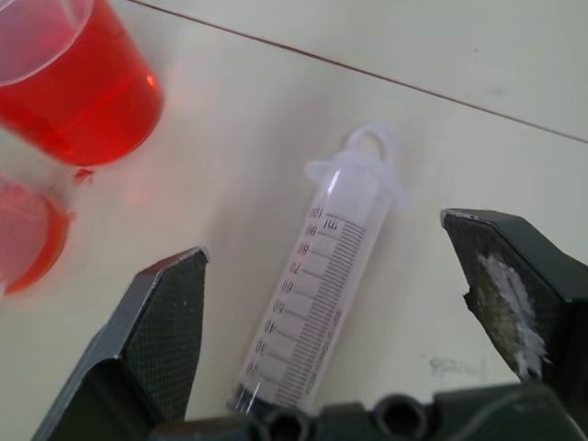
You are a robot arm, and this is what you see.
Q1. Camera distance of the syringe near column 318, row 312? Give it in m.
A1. ~0.148 m

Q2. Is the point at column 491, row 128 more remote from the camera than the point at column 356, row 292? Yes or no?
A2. yes

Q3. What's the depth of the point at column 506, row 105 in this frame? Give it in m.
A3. ~0.189 m

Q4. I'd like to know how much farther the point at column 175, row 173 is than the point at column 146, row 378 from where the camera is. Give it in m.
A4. ~0.113 m

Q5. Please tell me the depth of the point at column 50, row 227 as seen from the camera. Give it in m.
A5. ~0.165 m

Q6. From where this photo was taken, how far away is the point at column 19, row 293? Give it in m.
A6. ~0.162 m

